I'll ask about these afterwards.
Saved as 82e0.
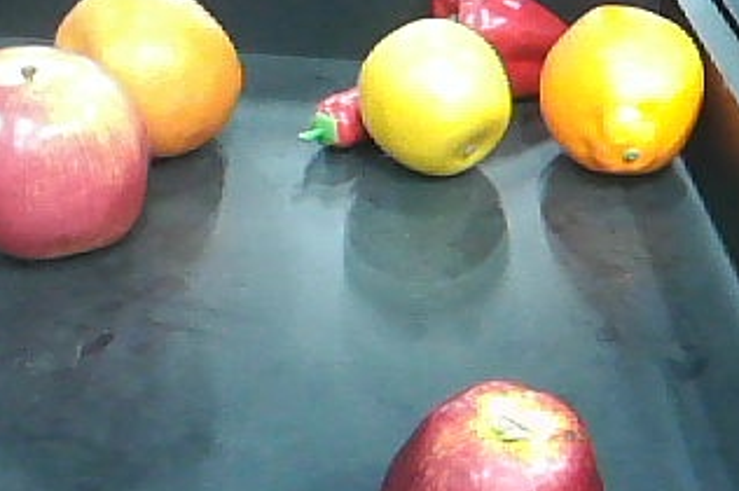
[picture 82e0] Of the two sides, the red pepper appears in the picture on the right.
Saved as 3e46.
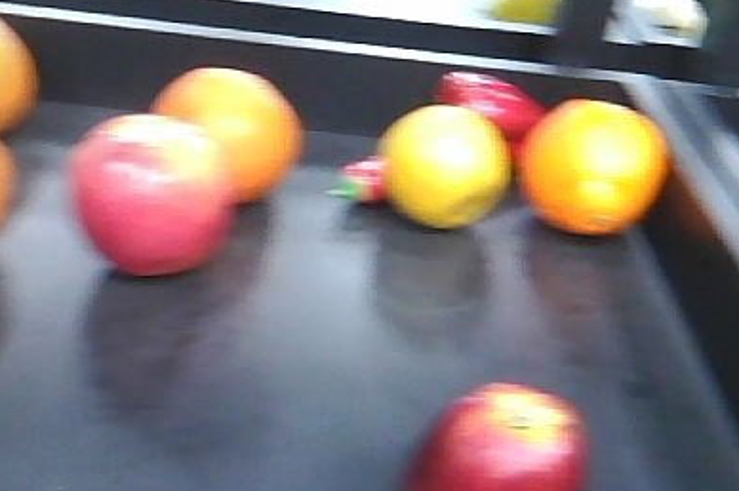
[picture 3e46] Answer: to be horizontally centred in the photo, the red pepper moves left.
